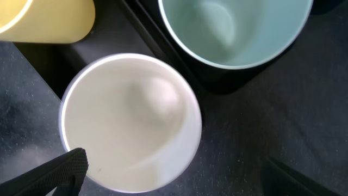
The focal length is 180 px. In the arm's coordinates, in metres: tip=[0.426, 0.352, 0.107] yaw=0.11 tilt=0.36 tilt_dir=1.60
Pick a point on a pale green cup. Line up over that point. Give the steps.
Pale green cup: at (234, 30)
Spot straight below the gripper: (172, 126)
Gap right in the image ~ 0.057 m
Gap up in the image ~ 0.091 m
Image right, in the arm's axes = (cos(yaw), sin(yaw)) = (cos(0.11), sin(0.11)) = (0.994, 0.110)
Image up, in the arm's axes = (-sin(yaw), cos(yaw)) = (-0.110, 0.994)
Move = gap right * image right + gap up * image up = 0.057 * (0.994, 0.110) + 0.091 * (-0.110, 0.994) = (0.047, 0.097) m
Goal = tip + move = (0.426, 0.352) + (0.047, 0.097) = (0.473, 0.449) m
Length of the move = sqrt(0.047**2 + 0.097**2) = 0.108 m
Lined up already (within 0.02 m)? 0.108 >= 0.02, so no
